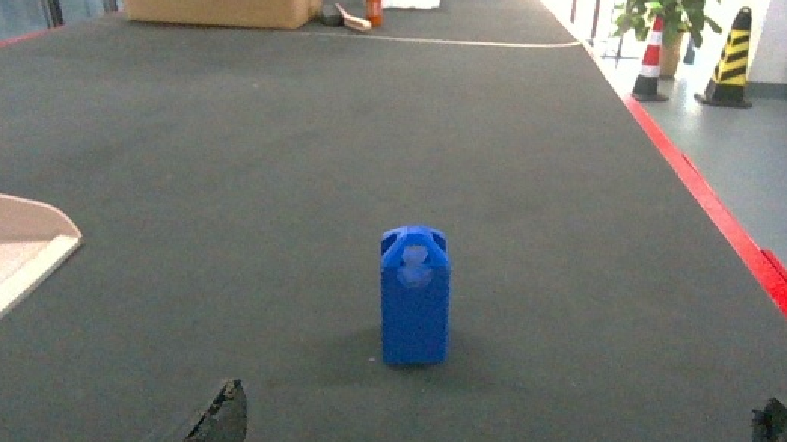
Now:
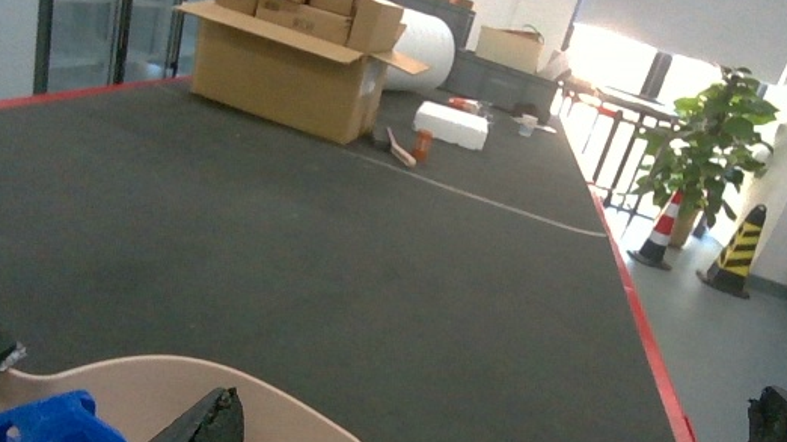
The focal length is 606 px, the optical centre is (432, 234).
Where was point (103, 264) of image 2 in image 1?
[69, 153]
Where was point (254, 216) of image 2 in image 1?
[213, 93]
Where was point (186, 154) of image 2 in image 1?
[133, 64]
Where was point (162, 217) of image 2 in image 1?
[120, 111]
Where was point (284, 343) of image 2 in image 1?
[265, 173]
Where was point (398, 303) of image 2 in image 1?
[375, 127]
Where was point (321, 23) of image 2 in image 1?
out of view
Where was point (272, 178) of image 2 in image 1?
[226, 64]
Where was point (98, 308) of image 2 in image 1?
[72, 183]
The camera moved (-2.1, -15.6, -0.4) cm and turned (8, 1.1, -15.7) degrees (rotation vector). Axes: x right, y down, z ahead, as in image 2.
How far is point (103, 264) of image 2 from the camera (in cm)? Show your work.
In image 1: (69, 153)
Lens distortion: small
With the camera's turn undone = (69, 153) rotated by (-8, -1.1, 15.7) degrees = (84, 141)
Parallax in y = 141 − 264 = -123 px
Pixels from centre = 141 − 234 = -93 px
Depth = (focal length × move down − pixels from centre × move ahead) / parallax = (606 × (-15.6) − (-93) × (-0.4)) / (-123) = (-9453.6 − 37.2) / (-123) = -9490.8 / (-123) = 77.2 cm
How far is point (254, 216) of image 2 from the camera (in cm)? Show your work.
In image 1: (213, 93)
Lens distortion: small
With the camera's turn undone = (213, 93) rotated by (-8, -1.1, 15.7) degrees = (240, 124)
Parallax in y = 124 − 216 = -92 px
Pixels from centre = 124 − 234 = -110 px
Depth = (focal length × move down − pixels from centre × move ahead) / parallax = (606 × (-15.6) − (-110) × (-0.4)) / (-92) = (-9453.6 − 44) / (-92) = -9497.6 / (-92) = 103.2 cm
